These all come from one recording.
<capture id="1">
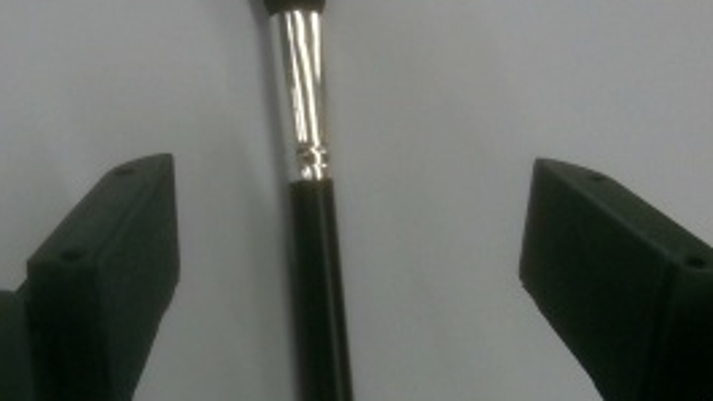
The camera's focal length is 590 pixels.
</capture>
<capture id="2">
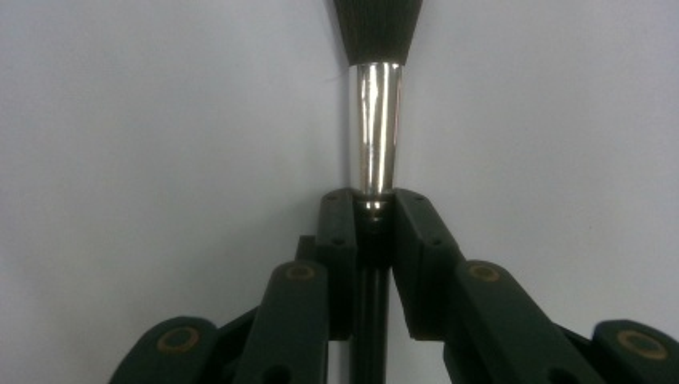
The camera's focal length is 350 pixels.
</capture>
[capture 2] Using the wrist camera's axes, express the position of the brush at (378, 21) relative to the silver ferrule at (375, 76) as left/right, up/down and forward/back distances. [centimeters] 0.1 to the right; 1.3 up; 0.0 back
